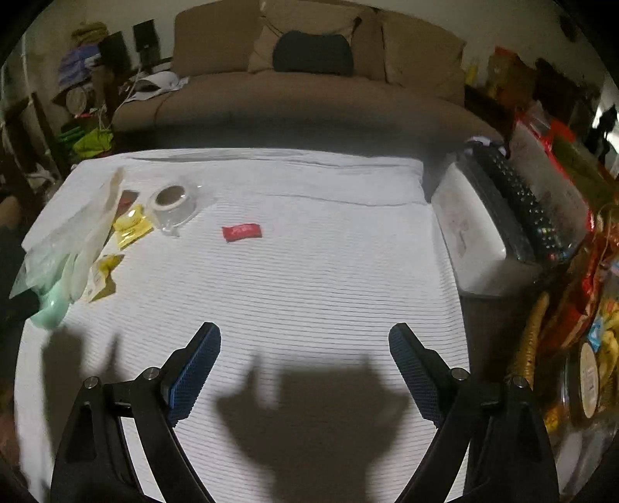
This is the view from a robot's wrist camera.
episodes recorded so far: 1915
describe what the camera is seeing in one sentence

Two black gripper fingers point over a white-covered table with a few small wrappers and a roll of tape on it, with a brown sofa behind and clutter along both sides.

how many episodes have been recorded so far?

1915 episodes have been recorded so far.

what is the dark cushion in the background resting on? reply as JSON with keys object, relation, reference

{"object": "dark cushion", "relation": "on", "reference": "brown sofa"}

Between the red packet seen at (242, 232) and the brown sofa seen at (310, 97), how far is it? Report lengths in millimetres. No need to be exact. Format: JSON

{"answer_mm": 706}

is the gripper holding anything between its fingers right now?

No, there is nothing between the fingers.

